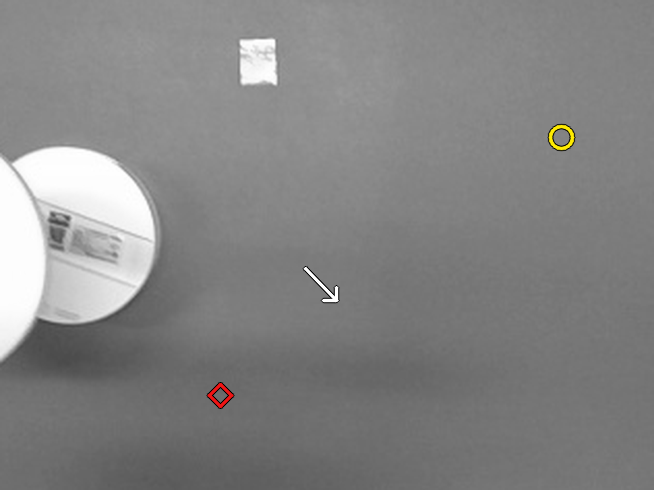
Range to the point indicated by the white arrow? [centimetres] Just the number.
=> 57.5
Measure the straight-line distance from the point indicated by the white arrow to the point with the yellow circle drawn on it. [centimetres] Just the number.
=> 19.1
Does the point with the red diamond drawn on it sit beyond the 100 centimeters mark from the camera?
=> no
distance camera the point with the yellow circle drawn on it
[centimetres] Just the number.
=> 58.3
